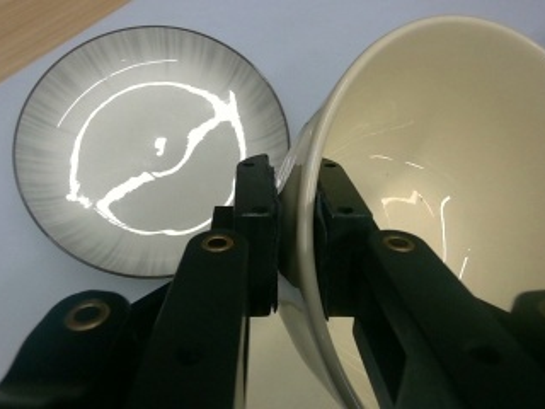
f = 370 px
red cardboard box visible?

No

